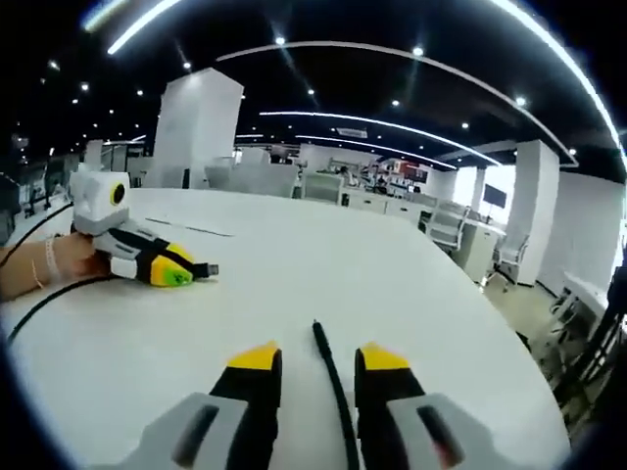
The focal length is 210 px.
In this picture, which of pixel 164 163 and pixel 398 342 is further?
pixel 164 163

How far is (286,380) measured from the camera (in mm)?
145

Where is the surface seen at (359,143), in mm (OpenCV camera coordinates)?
(1237, -3076, 5315)

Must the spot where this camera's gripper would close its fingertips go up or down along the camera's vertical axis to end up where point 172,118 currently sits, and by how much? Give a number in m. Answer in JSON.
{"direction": "up", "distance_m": 1.946}

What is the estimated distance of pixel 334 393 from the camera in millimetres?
136

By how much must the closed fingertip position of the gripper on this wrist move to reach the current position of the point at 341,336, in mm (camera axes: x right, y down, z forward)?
(16, 40, 85)

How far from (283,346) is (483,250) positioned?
2908 millimetres

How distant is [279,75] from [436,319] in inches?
147.36

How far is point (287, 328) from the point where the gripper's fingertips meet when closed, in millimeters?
104

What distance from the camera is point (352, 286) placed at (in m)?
0.346

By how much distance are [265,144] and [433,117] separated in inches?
177.19

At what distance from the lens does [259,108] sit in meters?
3.684

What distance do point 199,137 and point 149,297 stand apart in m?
3.148

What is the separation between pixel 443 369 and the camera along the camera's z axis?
155 mm

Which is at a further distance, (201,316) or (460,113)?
(460,113)

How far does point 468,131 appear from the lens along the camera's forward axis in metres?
2.823

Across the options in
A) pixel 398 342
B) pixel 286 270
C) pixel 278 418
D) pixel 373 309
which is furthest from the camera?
pixel 286 270

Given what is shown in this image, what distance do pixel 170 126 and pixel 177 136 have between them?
0.734 feet

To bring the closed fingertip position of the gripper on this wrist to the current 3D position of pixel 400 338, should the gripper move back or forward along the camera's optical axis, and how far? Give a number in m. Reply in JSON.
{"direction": "forward", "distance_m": 0.084}

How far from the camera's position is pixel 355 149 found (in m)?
5.499

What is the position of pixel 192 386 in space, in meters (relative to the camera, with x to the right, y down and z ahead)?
(-0.098, 0.109, 0.115)

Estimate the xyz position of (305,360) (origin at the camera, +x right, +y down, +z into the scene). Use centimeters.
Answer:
(-1.0, 10.3, 17.1)

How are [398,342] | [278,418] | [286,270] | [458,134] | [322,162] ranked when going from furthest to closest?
[322,162] > [458,134] > [286,270] > [398,342] > [278,418]

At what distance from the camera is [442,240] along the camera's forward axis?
2113mm

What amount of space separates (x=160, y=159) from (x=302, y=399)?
10.844 ft

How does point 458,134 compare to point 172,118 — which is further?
point 458,134

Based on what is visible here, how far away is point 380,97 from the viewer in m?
2.771
